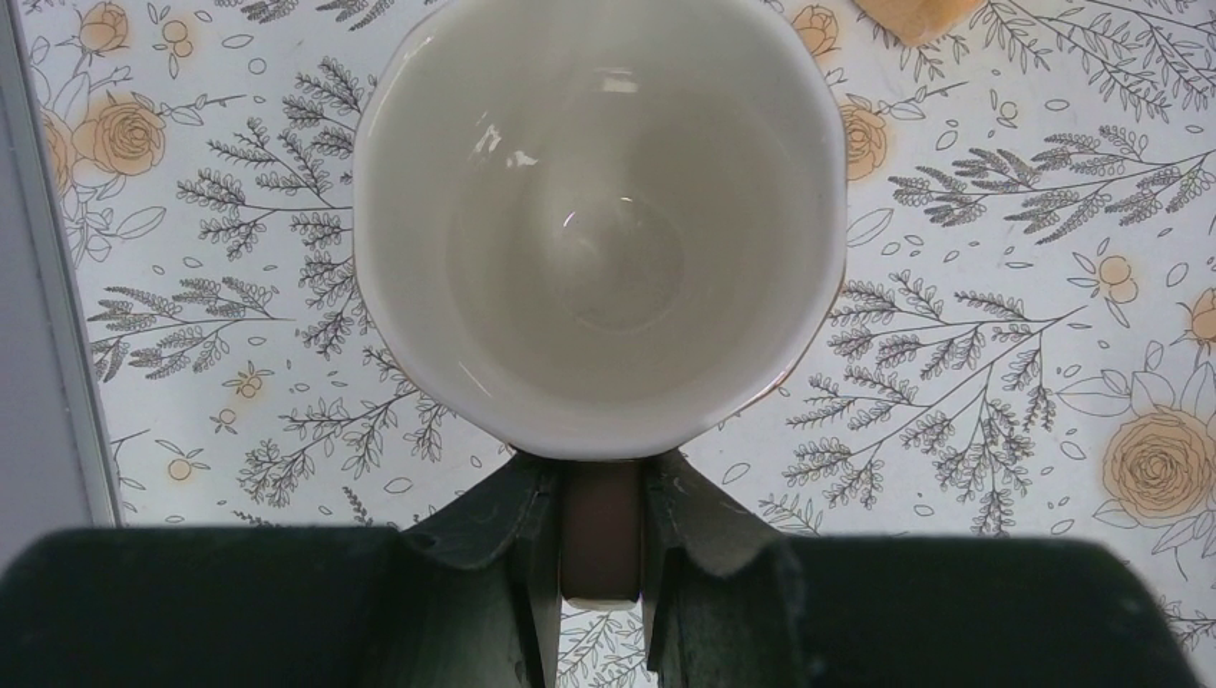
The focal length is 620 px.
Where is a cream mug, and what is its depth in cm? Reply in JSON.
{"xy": [601, 139], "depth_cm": 11.8}
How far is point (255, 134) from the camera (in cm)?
22.0
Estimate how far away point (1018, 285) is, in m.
0.215
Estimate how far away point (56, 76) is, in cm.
22.1
